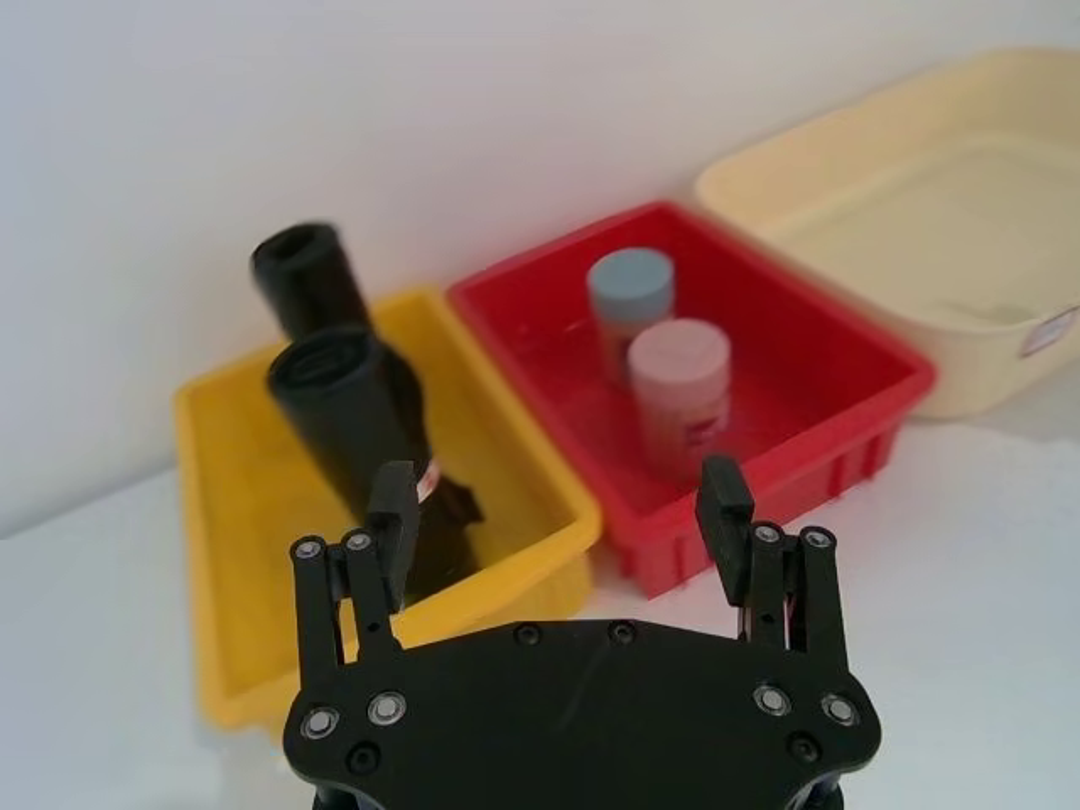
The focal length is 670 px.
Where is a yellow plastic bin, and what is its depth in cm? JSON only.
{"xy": [923, 201], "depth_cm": 54.6}
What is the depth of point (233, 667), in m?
0.28
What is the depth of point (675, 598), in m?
0.34
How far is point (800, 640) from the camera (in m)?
0.14
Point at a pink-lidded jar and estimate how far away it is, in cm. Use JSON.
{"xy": [680, 358], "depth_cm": 34.4}
